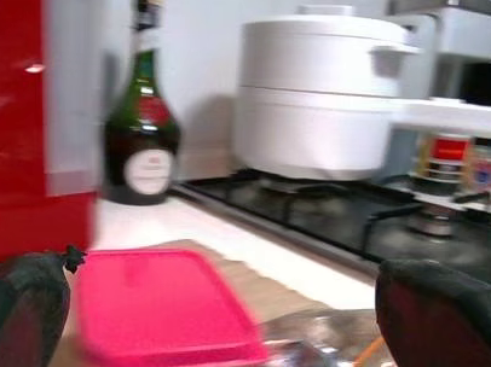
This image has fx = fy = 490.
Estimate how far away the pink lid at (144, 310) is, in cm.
18.0
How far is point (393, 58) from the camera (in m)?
0.514
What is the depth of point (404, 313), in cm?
8.9
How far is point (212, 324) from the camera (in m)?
0.173
